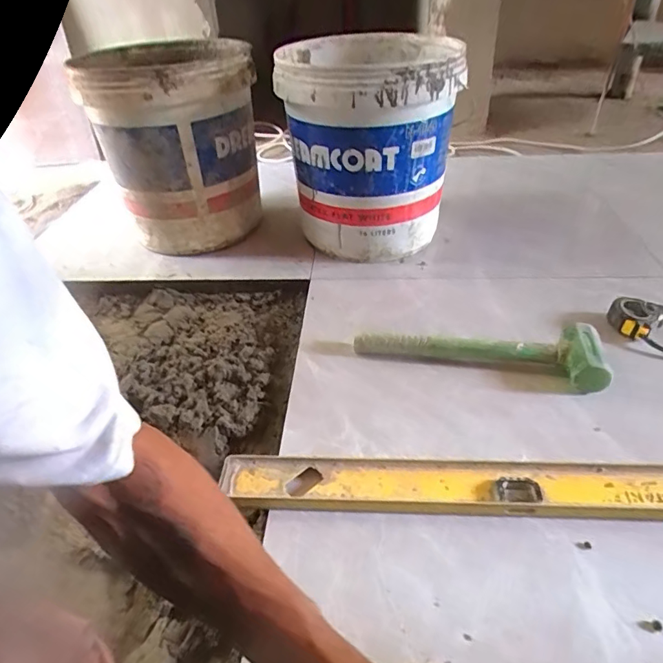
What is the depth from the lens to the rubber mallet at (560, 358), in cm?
64.9
